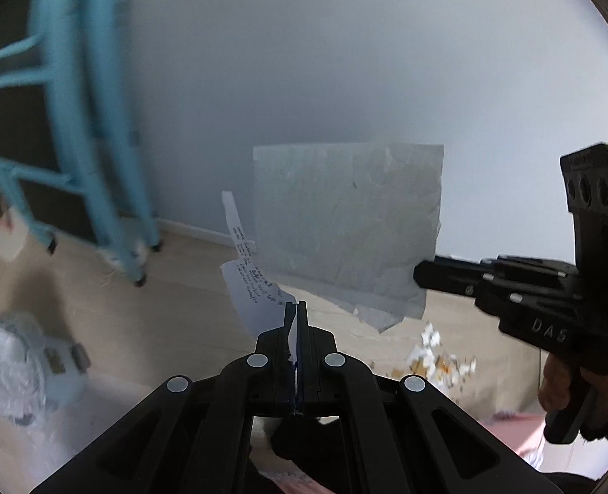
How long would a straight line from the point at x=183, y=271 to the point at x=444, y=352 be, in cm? Roughly 118.7 cm
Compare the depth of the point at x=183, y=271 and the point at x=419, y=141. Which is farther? The point at x=183, y=271
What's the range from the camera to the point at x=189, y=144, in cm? Roughly 39.1 cm
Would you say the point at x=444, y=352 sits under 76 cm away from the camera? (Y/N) N
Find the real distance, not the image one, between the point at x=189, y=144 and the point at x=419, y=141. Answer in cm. Roughly 38.5 cm
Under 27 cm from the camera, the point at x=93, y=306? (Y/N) N
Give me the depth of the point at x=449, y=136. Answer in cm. Roughly 33.6 cm
